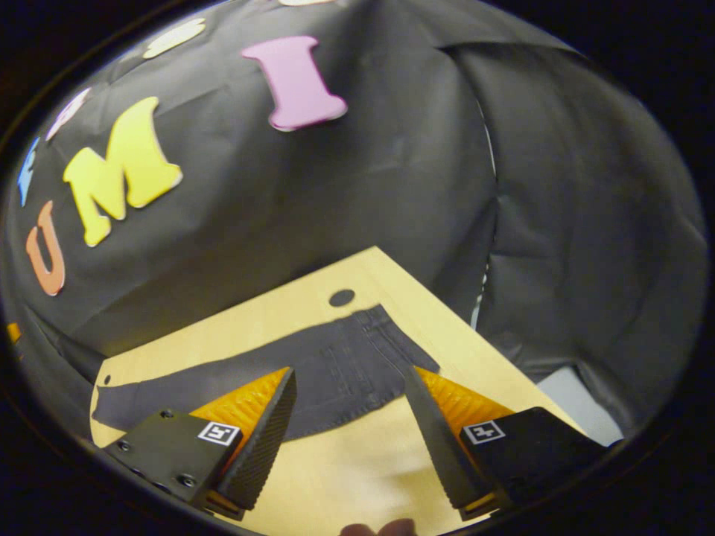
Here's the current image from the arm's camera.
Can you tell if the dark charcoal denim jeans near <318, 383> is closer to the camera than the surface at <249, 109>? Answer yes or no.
Yes
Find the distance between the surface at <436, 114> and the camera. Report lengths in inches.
17.7 inches from the camera.
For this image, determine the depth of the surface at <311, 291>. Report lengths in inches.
Roughly 19.8 inches from the viewpoint.
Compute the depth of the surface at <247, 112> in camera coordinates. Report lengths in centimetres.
Maybe 33.5 centimetres.
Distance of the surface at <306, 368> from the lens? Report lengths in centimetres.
That's 31.0 centimetres.
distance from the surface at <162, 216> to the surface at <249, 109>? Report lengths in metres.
Looks like 0.301 metres.
